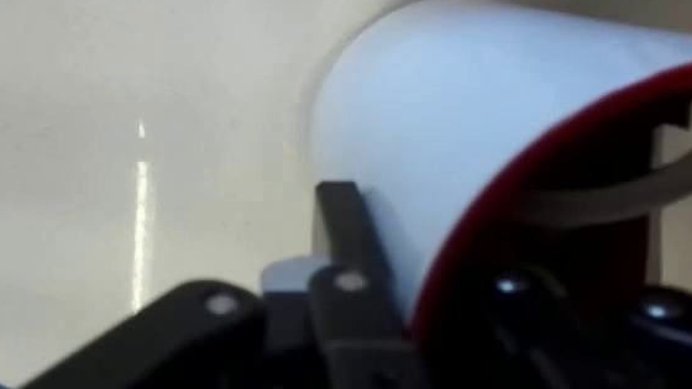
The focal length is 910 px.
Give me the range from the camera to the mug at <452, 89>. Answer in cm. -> 15.8
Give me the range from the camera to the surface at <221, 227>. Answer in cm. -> 24.3
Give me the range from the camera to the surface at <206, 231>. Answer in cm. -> 24.2
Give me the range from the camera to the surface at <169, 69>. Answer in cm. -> 22.2
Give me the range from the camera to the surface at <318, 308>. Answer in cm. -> 12.3
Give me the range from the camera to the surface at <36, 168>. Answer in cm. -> 22.2
